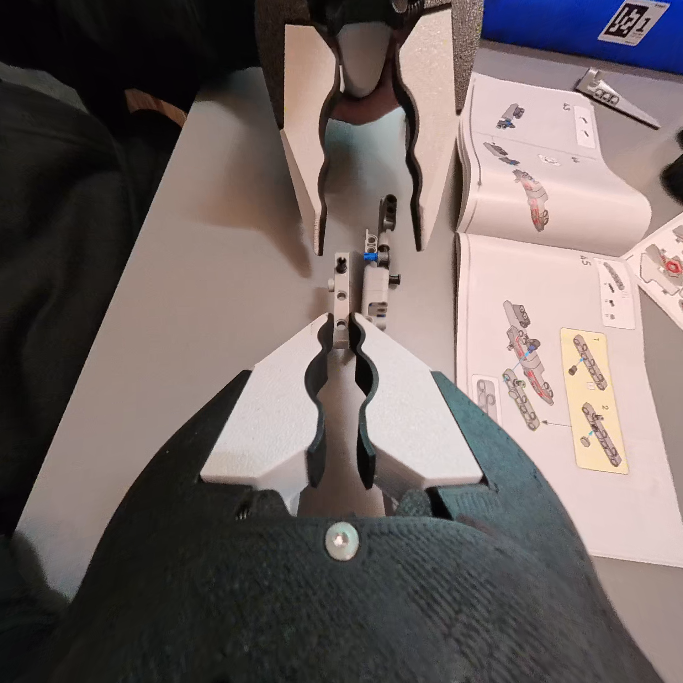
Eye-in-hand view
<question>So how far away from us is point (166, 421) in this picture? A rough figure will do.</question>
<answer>~16 cm</answer>
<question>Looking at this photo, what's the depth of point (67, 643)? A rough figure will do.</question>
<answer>~4 cm</answer>
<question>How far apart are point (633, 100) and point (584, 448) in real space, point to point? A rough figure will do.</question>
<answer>~35 cm</answer>
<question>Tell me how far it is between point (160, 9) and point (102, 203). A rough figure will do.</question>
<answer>~14 cm</answer>
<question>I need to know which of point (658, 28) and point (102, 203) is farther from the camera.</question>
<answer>point (658, 28)</answer>
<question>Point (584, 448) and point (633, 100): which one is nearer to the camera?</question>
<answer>point (584, 448)</answer>
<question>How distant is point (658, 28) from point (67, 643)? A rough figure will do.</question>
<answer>~53 cm</answer>
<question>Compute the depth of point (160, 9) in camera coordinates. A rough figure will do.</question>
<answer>~20 cm</answer>
